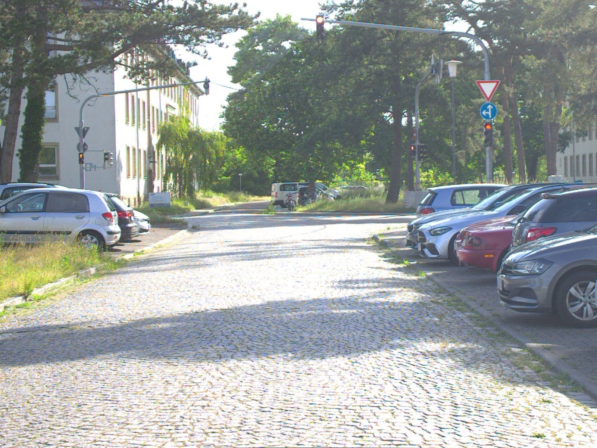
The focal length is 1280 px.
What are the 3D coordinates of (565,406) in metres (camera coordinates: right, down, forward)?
(1.93, 1.31, 9.21)

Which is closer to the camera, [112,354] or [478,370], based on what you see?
[478,370]

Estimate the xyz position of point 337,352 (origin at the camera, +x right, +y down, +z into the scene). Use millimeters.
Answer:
(354, 1145, 11495)

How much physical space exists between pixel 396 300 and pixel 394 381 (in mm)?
7212

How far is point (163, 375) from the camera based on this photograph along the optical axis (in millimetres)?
10314

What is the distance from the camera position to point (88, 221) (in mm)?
28198

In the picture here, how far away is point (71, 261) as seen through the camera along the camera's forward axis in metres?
22.2

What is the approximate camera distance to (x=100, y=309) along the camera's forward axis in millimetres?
16143

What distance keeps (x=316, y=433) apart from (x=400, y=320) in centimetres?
666

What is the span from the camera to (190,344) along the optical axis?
12.0 meters

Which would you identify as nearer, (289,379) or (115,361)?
(289,379)

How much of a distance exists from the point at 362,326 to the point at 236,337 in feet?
5.93

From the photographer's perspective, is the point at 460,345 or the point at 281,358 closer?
the point at 281,358

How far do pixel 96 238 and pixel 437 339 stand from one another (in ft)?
55.0

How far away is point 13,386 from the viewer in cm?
985

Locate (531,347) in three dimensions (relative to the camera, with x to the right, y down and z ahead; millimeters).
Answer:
(2265, 1189, 12416)

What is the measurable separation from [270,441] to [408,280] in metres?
13.1

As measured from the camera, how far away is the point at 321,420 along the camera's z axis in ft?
26.9

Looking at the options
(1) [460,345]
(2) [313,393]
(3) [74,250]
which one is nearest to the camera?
(2) [313,393]

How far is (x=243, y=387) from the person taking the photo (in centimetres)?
942

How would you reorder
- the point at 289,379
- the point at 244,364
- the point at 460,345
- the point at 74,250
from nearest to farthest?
the point at 289,379, the point at 244,364, the point at 460,345, the point at 74,250

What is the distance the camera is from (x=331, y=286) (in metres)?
19.0

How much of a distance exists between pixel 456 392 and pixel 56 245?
1735 centimetres
